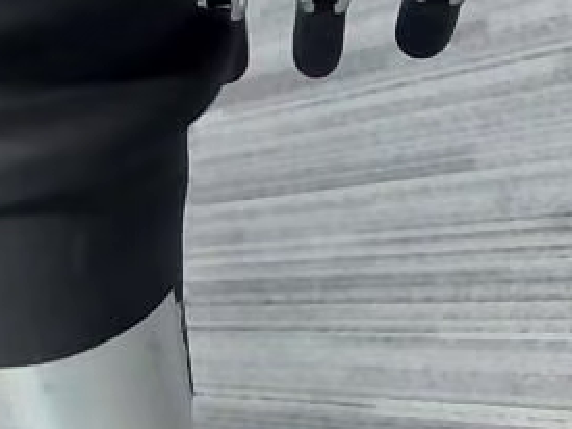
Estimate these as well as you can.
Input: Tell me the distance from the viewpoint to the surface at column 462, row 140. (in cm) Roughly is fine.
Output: Around 58 cm
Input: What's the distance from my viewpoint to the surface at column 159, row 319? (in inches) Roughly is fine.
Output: Around 3 in
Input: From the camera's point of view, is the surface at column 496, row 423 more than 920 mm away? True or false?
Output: False
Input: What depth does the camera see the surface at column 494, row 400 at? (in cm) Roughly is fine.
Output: Around 53 cm
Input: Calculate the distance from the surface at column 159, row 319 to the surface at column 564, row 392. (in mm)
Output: Around 512 mm
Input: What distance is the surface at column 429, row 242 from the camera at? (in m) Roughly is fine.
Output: Around 0.58 m
